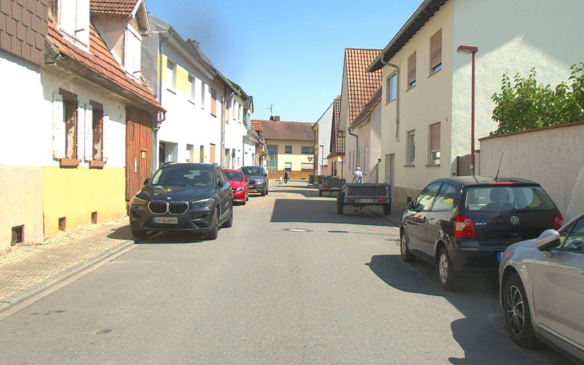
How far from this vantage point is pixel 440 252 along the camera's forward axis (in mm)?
8375

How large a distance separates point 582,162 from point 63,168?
32.3 feet

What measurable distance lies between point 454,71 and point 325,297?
37.9ft

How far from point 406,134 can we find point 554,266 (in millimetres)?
19011

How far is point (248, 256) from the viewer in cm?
1085

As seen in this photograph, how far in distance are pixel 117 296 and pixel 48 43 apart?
5952 millimetres

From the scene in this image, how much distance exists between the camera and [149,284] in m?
8.18

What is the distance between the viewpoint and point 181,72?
2469 centimetres

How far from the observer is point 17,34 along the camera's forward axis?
10.1m

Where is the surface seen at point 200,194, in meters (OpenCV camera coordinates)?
(-1.94, 0.23, 12.90)

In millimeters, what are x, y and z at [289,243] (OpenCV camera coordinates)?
(-52, 1180, 12535)

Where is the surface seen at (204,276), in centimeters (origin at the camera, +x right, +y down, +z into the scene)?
(-124, 126, 867)

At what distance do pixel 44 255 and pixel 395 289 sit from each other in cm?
594

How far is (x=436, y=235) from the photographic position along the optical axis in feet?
26.5

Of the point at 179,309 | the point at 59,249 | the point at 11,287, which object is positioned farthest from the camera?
the point at 59,249

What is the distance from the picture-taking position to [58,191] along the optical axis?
1232 cm

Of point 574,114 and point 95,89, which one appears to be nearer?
point 574,114

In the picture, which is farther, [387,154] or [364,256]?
[387,154]

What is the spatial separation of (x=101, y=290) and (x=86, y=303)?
86 centimetres

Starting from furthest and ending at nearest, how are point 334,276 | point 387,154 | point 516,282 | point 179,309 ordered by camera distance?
point 387,154 → point 334,276 → point 179,309 → point 516,282

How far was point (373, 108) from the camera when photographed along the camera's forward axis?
33.2 metres

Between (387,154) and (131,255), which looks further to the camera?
(387,154)

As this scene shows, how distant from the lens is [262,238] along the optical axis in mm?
13324
